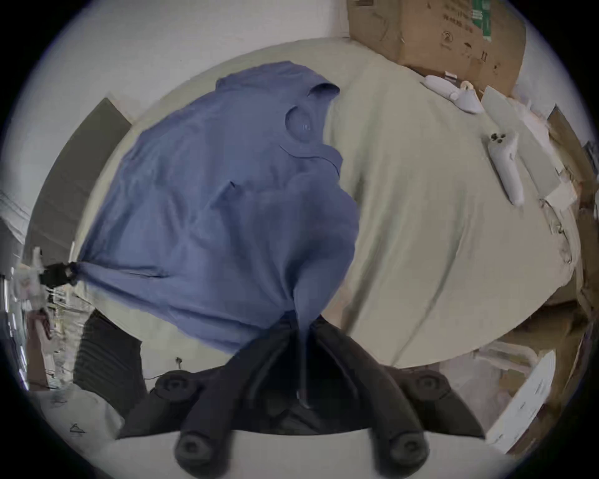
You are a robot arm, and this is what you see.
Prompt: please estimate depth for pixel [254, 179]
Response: around 17.5 cm

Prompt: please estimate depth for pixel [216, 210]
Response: around 17.3 cm

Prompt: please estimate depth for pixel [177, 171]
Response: around 19.6 cm

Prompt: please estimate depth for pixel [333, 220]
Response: around 14.2 cm

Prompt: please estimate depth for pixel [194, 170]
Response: around 19.1 cm

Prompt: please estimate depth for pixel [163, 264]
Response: around 17.2 cm

